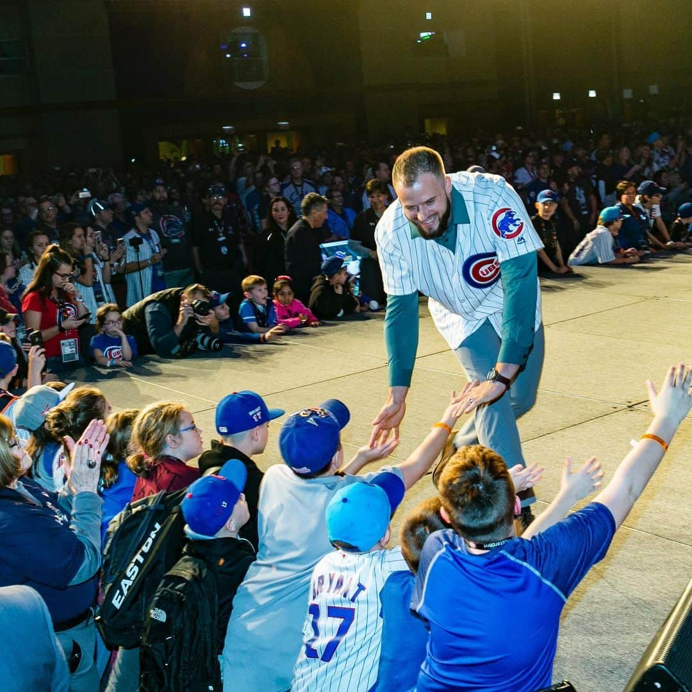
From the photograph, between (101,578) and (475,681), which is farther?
(101,578)

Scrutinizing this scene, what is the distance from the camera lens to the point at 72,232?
9445 mm

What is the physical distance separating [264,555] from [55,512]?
0.81 m

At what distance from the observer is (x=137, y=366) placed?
8.92 meters

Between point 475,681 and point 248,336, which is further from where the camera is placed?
point 248,336

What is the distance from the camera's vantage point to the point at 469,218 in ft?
14.3

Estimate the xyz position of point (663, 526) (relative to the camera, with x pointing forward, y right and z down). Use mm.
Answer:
(4793, 1610, 915)

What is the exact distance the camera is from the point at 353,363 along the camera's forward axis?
8648 mm

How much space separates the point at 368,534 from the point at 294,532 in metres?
0.41

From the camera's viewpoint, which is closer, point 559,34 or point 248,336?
point 248,336

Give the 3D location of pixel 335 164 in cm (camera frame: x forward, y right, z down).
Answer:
(2055, -23, -394)

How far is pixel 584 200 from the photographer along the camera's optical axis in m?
14.9

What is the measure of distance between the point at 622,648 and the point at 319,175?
14130mm

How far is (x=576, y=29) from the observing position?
31.9 m

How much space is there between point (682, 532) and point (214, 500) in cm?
271

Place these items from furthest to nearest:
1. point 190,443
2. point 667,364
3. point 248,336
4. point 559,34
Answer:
point 559,34, point 248,336, point 667,364, point 190,443

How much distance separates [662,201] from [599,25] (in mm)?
18768

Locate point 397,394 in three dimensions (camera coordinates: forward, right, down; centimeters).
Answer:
(436, 24, 22)

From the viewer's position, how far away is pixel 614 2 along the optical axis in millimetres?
31016

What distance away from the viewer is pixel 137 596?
321cm

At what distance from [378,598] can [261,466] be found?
343cm

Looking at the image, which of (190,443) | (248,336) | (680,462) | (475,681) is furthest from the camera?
(248,336)

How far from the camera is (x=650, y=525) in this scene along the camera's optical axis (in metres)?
4.82
